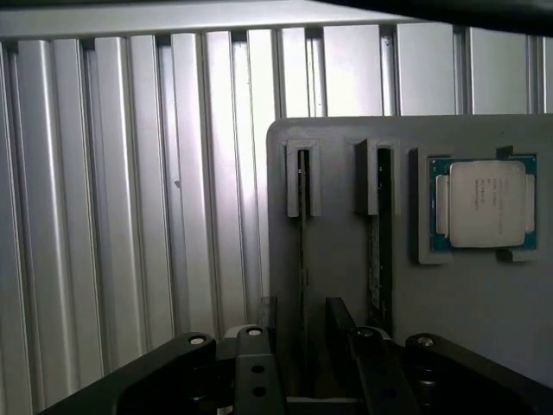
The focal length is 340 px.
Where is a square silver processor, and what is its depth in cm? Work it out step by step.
Location: (488, 202)
Endpoints: (488, 161), (488, 247)
Size in pixels = 247 - 161 = 86 px
Real size ~ 4.2 cm
Depth = focal length * real size / size in pixels = 340 * 4.2 / 86 = 16.6 cm
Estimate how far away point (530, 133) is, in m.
0.176
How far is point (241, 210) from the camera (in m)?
0.183
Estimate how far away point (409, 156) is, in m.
0.174
